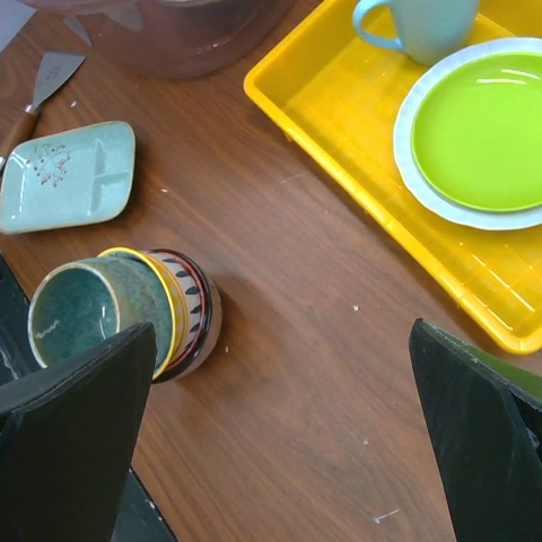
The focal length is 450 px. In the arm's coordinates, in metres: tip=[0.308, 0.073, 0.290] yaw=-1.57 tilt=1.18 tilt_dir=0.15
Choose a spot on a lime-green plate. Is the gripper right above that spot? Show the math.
Lime-green plate: at (510, 130)
Where the gripper would land: (384, 377)
Gap right in the picture ≈ 0.125 m
Gap up in the picture ≈ 0.205 m
Picture right, in the arm's axes = (cos(yaw), sin(yaw)) = (cos(-1.57), sin(-1.57)) = (0.001, -1.000)
Picture up, in the arm's axes = (-sin(yaw), cos(yaw)) = (1.000, 0.001)
Move = gap right · picture right + gap up · picture up = 0.125 · (0.001, -1.000) + 0.205 · (1.000, 0.001) = (0.205, -0.125) m
New position = tip + move = (0.308, 0.073) + (0.205, -0.125) = (0.513, -0.052) m
Length of the move = √(0.205² + (-0.125)²) = 0.240 m
Lined up (within 0.02 m)? 0.240 ≥ 0.02, so no
